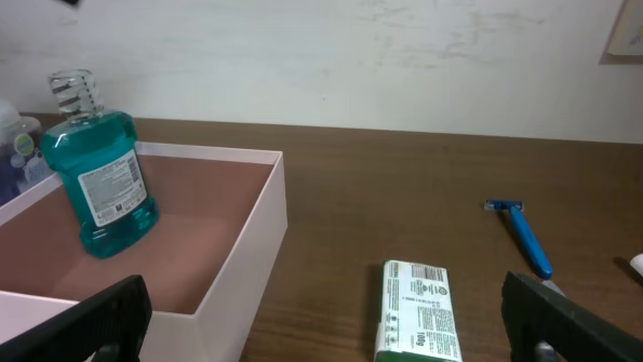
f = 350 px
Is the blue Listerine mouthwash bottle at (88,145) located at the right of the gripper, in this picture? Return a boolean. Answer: false
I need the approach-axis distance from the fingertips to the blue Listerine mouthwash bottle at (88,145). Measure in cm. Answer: 21.0 cm forward.
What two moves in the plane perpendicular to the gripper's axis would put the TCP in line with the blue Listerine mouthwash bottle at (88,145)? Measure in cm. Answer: 20.0 cm left, then 3.8 cm down.
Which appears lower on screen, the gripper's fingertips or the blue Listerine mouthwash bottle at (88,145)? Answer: The gripper's fingertips.
